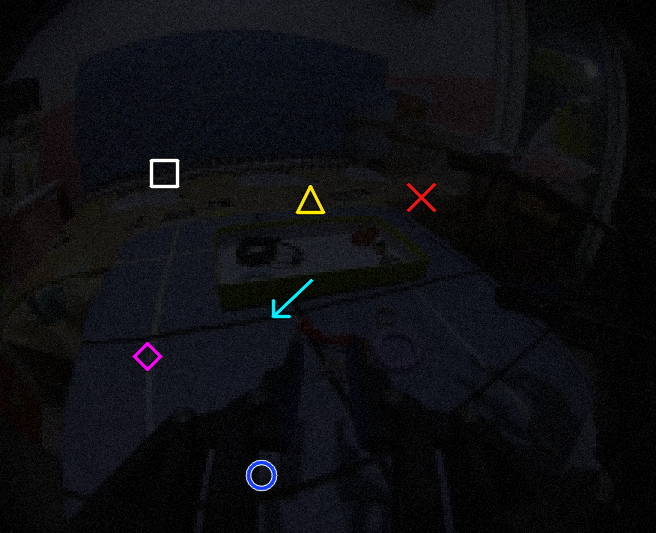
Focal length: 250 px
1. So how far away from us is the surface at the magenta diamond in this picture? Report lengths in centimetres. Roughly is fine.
19
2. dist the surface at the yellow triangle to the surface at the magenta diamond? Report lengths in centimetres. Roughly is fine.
71
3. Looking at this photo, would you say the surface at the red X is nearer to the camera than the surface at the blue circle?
no
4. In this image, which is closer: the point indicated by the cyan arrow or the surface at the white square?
point indicated by the cyan arrow
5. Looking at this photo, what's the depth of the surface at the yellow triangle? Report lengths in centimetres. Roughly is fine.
79
